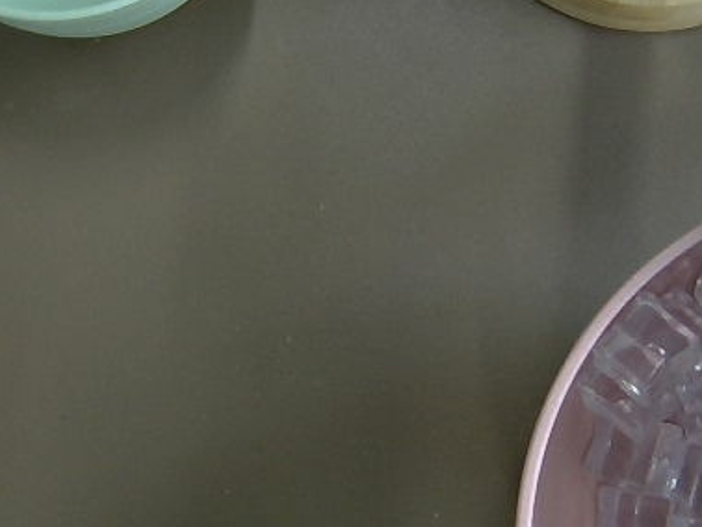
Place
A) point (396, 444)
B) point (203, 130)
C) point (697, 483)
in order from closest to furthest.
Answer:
point (697, 483) → point (396, 444) → point (203, 130)

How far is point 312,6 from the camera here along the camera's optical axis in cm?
34.3

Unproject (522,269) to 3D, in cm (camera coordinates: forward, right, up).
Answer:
(32.3, 6.5, -0.2)

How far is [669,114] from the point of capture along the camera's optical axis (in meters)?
0.332

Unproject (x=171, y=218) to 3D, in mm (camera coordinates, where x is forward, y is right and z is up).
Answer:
(330, -69, 17)

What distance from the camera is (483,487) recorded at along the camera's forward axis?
0.310 m

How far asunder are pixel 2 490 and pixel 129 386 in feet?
0.195

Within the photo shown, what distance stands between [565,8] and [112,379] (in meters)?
0.225

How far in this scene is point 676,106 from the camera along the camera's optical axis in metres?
0.332

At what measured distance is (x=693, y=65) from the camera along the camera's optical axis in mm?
335

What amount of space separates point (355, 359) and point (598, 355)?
0.332 ft

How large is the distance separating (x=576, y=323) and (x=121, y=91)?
0.646ft

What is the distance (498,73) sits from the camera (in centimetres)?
33.6

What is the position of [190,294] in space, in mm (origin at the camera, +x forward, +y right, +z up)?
(326, -61, -12)

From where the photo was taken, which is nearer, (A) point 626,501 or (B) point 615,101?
(A) point 626,501

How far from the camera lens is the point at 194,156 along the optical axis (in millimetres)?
334

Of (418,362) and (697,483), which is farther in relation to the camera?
(418,362)

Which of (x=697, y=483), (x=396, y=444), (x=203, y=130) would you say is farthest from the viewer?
(x=203, y=130)

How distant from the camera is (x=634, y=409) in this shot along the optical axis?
265 mm

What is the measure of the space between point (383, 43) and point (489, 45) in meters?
0.041

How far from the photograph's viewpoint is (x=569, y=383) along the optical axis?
0.217 meters

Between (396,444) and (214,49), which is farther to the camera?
(214,49)

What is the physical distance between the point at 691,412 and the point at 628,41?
15.3 cm
